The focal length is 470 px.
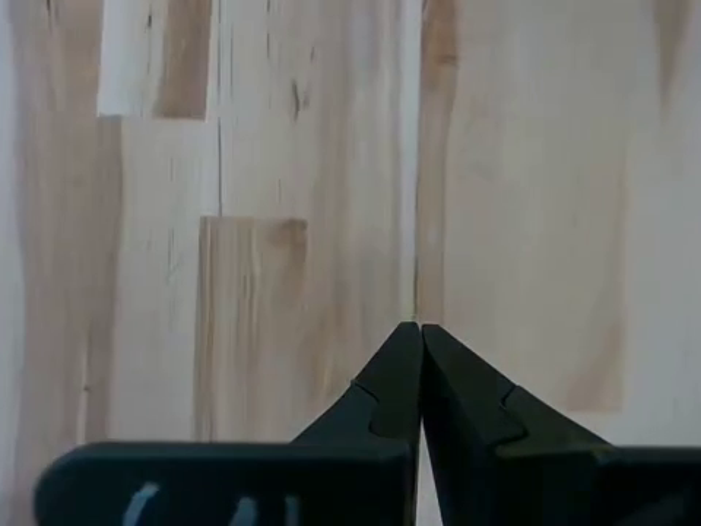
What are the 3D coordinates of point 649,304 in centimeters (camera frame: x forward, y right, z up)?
(19.2, 12.7, -1.8)

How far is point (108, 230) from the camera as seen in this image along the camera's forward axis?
7.88 inches

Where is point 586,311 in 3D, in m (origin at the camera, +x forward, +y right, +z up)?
(0.192, 0.099, -0.021)

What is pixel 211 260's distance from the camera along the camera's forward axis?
0.651 ft

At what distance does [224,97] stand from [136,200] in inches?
2.21

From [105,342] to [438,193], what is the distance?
0.491 ft

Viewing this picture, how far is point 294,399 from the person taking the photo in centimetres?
19.5

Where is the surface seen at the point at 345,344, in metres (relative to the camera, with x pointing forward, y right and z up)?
(0.195, -0.002, -0.033)

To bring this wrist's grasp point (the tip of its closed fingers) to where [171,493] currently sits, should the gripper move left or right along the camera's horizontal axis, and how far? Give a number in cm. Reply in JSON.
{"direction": "left", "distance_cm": 3.1}

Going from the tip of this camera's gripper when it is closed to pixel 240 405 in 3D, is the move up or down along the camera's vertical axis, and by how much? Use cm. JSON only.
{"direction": "down", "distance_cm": 3.8}

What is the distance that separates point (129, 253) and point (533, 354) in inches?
6.78

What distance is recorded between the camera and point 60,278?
200 millimetres

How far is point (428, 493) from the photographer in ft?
0.629

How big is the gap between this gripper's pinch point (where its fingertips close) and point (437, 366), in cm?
2.6

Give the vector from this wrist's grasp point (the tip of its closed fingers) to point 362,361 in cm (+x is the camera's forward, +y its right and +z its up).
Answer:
(8.7, -1.2, -2.0)

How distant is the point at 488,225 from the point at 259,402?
0.120m

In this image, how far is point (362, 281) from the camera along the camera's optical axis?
196mm

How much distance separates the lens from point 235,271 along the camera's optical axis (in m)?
0.198

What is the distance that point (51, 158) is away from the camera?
0.663 ft

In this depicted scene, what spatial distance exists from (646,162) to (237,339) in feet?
0.618

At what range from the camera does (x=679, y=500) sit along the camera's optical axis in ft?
0.113

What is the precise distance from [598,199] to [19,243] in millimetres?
241
